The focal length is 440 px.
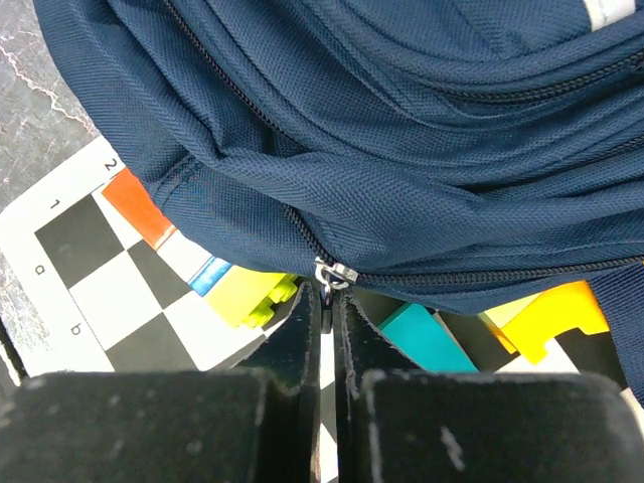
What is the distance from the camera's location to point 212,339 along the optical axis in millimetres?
214

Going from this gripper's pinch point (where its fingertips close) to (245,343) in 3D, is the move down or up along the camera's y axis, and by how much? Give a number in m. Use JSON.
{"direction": "down", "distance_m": 0.032}

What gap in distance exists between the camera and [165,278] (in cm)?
22.0

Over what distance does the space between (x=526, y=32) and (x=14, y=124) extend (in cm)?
25.8

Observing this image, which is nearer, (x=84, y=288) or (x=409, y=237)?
(x=409, y=237)

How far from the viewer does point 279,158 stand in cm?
11.2

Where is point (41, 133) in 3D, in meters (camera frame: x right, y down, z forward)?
(-0.151, -0.058, 0.238)

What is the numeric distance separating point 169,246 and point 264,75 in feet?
0.326

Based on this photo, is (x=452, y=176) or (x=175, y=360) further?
(x=175, y=360)

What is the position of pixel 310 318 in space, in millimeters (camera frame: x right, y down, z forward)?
(-3, 19, 108)

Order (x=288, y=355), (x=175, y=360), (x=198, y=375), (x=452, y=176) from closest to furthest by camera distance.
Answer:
(x=198, y=375)
(x=288, y=355)
(x=452, y=176)
(x=175, y=360)

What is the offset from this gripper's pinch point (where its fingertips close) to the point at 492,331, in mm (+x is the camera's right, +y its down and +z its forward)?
(71, 22, 37)

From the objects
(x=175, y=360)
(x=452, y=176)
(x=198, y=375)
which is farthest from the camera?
(x=175, y=360)

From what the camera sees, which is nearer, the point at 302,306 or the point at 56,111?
the point at 302,306

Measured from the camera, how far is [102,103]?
12.7 centimetres

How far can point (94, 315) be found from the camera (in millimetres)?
223

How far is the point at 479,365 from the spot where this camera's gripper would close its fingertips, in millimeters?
93

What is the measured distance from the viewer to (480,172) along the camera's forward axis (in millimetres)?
111

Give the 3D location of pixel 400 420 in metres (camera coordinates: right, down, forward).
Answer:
(0.006, 0.013, 0.031)

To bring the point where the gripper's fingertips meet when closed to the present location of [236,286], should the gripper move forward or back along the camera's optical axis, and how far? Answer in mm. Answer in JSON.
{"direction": "forward", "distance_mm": 31}

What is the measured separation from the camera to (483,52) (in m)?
0.100

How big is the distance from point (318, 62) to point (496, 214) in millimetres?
61

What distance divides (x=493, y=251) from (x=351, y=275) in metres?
0.042

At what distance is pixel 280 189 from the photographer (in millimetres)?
113

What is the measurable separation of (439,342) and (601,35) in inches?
4.78

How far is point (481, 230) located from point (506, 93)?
0.035 metres

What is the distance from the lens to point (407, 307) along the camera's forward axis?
7.20 inches
